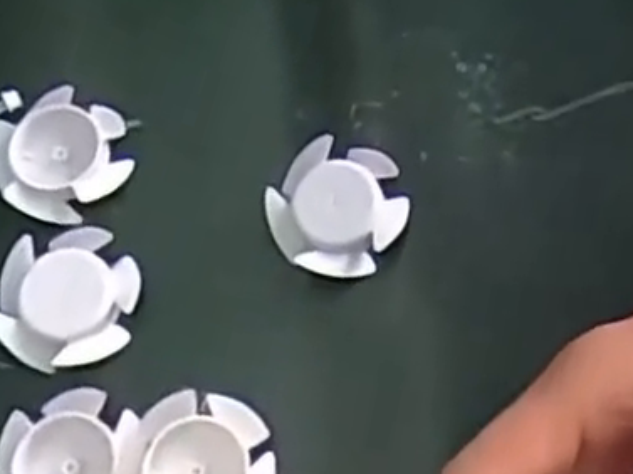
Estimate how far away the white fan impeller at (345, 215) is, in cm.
32.8
